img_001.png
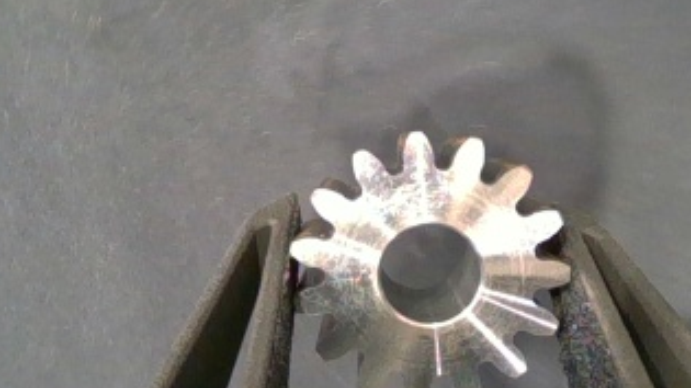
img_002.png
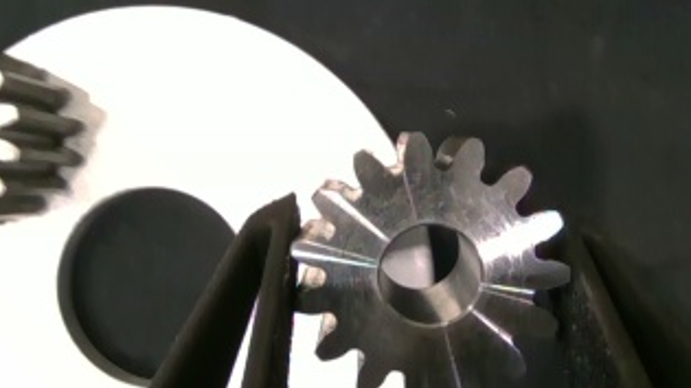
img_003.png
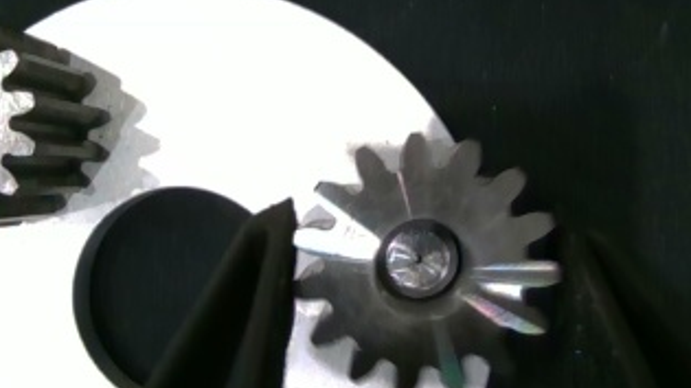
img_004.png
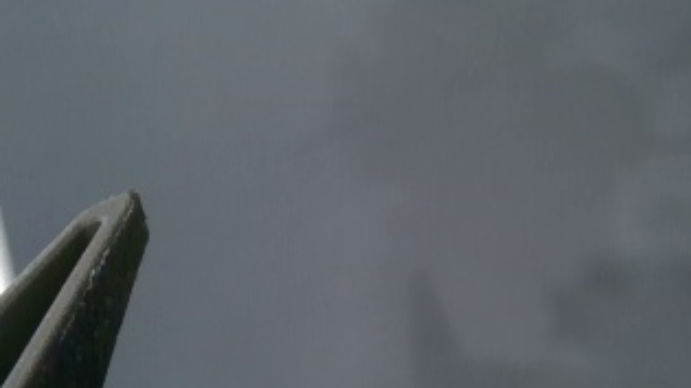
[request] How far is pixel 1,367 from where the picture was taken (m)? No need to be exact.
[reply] roughly 0.09 m
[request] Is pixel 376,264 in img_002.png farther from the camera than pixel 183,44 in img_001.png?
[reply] no
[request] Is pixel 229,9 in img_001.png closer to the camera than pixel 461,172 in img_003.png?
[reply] no
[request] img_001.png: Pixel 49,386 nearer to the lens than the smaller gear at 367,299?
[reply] no
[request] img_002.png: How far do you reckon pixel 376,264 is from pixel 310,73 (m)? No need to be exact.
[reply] roughly 0.08 m
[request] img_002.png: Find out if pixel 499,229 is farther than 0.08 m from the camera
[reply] yes
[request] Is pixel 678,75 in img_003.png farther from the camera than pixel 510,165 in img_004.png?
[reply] no
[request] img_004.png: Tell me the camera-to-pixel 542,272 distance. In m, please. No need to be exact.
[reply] roughly 0.30 m
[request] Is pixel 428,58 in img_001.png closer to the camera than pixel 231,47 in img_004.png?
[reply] yes
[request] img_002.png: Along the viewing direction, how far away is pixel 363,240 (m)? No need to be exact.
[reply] roughly 0.11 m
